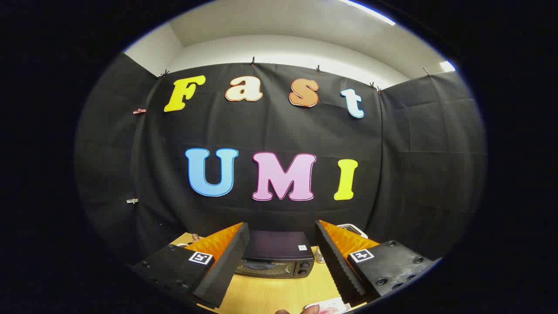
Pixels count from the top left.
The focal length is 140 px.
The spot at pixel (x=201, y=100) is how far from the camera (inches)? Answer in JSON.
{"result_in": 27.8}
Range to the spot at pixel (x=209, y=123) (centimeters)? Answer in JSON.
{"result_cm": 71.5}
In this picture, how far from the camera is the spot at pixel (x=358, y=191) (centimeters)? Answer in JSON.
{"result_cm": 81.9}
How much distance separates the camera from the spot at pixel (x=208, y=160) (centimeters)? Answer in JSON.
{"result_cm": 71.2}
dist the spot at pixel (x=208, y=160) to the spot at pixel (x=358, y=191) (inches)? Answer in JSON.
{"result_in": 37.9}
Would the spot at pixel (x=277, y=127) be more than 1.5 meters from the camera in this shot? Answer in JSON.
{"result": false}
